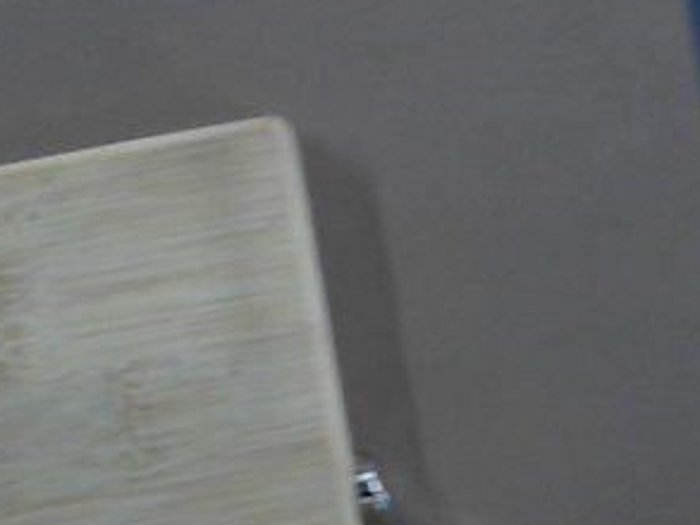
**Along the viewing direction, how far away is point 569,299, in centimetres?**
19.7 cm

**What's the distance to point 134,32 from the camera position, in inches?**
7.6 in

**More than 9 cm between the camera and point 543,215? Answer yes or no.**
yes

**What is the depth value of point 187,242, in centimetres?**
17.7 cm

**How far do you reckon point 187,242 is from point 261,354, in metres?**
0.021 m

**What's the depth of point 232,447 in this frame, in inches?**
7.0 in

